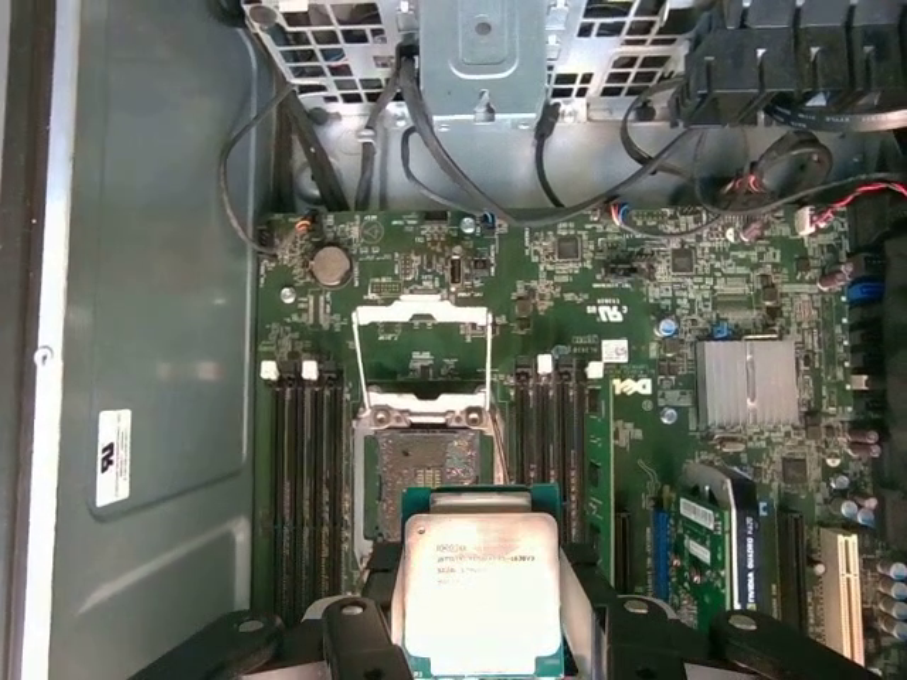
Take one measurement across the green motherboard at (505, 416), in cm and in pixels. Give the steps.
Physical size ≈ 29.8 cm
Opposite edges: (255, 411), (846, 425)
Size in pixels = √((846 − 255)² + (425 − 411)²) = 591 px
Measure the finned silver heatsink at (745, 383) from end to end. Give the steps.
Physical size ≈ 4.7 cm
Opposite edges: (697, 385), (796, 381)
Size in pixels = √((796 − 697)² + (385 − 381)²) = 99 px
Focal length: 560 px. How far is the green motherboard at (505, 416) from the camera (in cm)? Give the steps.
Distance = focal length × physical size ÷ size in pixels = 560 × 29.8 ÷ 591 = 28.2 cm
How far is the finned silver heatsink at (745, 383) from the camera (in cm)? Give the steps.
Distance = focal length × physical size ÷ size in pixels = 560 × 4.7 ÷ 99 = 26.6 cm
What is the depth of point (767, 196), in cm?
28.4
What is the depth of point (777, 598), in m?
0.271
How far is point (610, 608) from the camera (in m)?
0.112
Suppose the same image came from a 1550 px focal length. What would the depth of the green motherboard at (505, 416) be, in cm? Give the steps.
Distance = focal length × physical size ÷ size in pixels = 1550 × 29.8 ÷ 591 = 78.2 cm
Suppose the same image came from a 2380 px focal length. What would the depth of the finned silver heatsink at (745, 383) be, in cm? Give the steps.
Distance = focal length × physical size ÷ size in pixels = 2380 × 4.7 ÷ 99 = 113.0 cm
